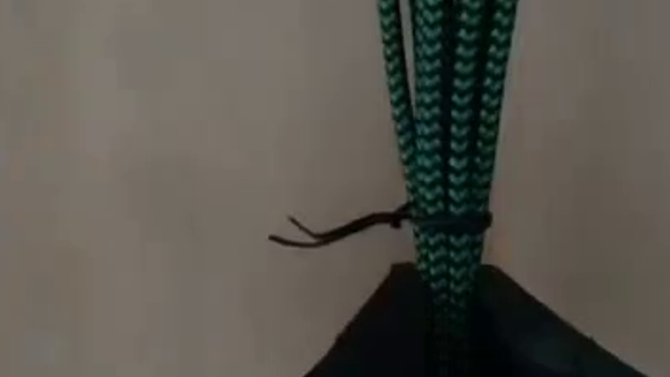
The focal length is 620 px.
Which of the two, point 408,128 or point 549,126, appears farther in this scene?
point 549,126

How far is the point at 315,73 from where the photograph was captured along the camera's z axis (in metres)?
0.139

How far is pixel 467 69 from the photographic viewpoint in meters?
0.087

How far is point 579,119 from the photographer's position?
130 mm

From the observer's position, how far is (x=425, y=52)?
88 mm

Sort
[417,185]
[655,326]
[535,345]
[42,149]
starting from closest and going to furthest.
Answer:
[535,345]
[417,185]
[655,326]
[42,149]

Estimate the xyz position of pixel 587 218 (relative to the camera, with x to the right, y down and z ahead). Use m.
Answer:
(0.056, 0.007, 0.131)

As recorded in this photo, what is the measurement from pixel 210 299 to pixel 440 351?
6.9 cm

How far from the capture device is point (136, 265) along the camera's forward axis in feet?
0.488

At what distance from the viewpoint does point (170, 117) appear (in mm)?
145

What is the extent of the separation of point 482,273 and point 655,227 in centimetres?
5.5

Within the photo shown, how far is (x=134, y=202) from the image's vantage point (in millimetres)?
148

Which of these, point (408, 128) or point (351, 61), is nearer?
point (408, 128)

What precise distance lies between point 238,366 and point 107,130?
0.063 meters

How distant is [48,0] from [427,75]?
4.03 inches

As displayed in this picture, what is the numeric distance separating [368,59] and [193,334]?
0.075 m

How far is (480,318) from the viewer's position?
0.085 meters

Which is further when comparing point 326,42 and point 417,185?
point 326,42

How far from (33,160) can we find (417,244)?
10.1 centimetres

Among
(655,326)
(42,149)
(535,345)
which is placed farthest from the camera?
(42,149)

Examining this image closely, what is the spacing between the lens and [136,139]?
0.147 meters

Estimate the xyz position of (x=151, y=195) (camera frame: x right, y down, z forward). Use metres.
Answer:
(-0.042, 0.002, 0.147)

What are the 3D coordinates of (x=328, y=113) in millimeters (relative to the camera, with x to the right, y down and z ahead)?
(-1, -17, 139)
